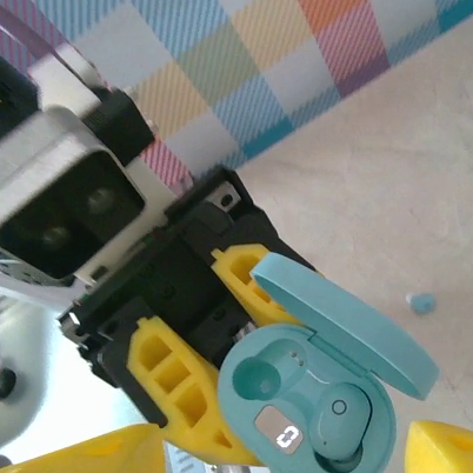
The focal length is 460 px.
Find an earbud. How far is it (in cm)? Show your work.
Position in the image: (342, 412)
Edge pixels: (327, 458), (352, 384)
Size in pixels = √((352 - 327)² + (458 - 384)²) = 78 px
Physical size ≈ 2.1 cm
Distance = focal length · physical size / size in pixels = 460 · 2.1 / 78 = 12.4 cm
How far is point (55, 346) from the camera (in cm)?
67.9
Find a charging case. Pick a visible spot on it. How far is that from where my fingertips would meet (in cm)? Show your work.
Where the fingertips would meet: at (283, 446), depth ≈ 9.3 cm
Charging case: at (279, 370), depth ≈ 14.9 cm
Forward = object depth - fingertip depth = 14.9 - 9.3 = 5.6 cm
Right of the fingertips ≈ 0.0 cm
Down from the fingertips ≈ -0.4 cm
Total distance = √(forward² + right² + down²) = √(5.6² + 0.0² + (-0.4)²) = 5.6 cm
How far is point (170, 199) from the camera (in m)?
0.195
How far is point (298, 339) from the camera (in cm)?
14.6
